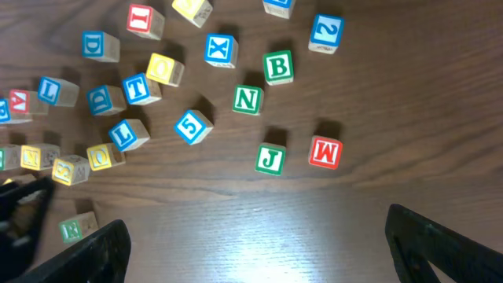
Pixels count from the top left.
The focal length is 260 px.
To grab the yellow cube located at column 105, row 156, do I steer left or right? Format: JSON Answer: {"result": "left"}
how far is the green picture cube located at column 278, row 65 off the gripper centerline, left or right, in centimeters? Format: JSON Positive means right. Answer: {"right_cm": 3.0}
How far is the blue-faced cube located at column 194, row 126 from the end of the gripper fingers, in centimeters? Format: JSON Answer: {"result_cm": 21.5}
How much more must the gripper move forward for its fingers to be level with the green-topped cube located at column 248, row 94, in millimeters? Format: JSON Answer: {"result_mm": 205}
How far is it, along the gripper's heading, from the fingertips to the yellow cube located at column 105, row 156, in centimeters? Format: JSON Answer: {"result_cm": 20.7}
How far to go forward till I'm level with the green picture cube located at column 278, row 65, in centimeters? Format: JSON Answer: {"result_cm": 21.1}
